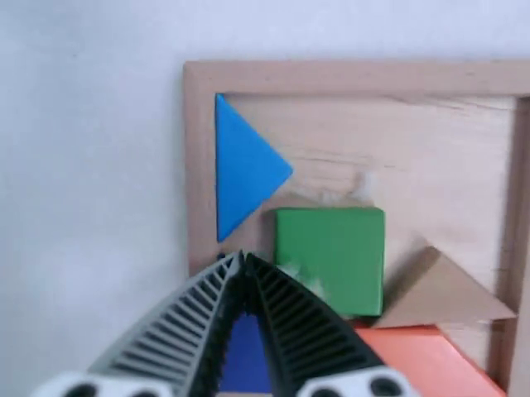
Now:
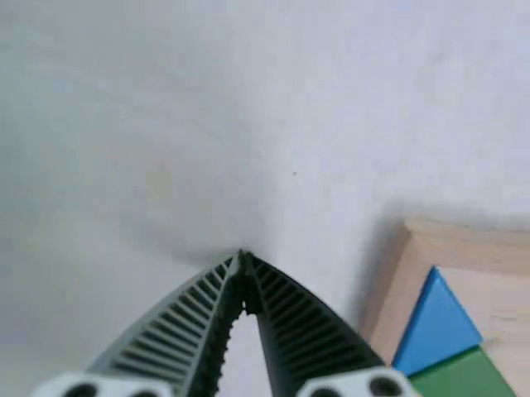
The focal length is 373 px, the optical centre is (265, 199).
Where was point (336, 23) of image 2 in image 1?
out of view
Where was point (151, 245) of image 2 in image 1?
out of view
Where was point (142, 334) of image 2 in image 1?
on the gripper
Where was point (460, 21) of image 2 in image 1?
out of view
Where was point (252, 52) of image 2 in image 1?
out of view
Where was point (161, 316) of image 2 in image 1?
on the gripper
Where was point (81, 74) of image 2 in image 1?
out of view
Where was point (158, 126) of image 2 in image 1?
out of view
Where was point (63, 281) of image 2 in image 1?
out of view
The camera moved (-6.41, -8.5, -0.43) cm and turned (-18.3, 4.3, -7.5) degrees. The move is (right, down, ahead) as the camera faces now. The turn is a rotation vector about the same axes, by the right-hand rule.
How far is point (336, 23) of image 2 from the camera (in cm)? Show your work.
Match in image 1: out of view, so can't triangulate
Depth by eye ≈ 8.3 cm
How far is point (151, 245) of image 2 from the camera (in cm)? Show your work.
Match in image 1: out of view, so can't triangulate
Depth by eye ≈ 10.8 cm
